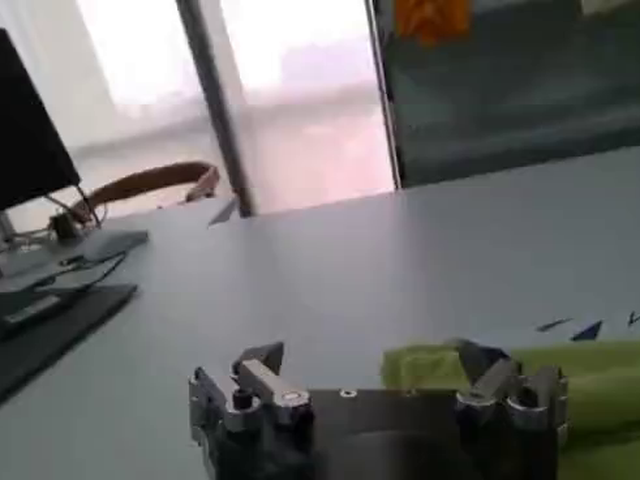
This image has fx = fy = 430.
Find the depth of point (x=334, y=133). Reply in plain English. Roughly 1770 millimeters.
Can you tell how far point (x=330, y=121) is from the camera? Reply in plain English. Its depth is about 1754 millimeters.
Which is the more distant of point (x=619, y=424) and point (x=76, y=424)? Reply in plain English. Point (x=76, y=424) sits farther back.
